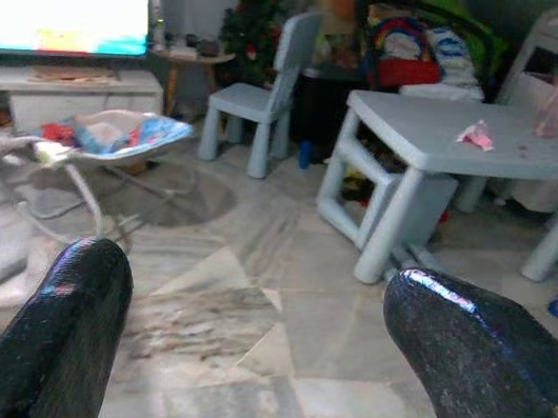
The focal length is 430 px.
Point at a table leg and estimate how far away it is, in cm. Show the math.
Pixel: (374, 258)
Edge pixels: (363, 281), (418, 170)
Span in the image = sqrt((418 - 363)^2 + (281 - 170)^2) = 124 px
Actual span: about 38.6 cm
Depth = focal length * actual span / span in the image = 430 * 38.6 / 124 = 133.9 cm
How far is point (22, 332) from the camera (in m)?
0.065
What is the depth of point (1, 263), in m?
1.215
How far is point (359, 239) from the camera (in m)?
1.452
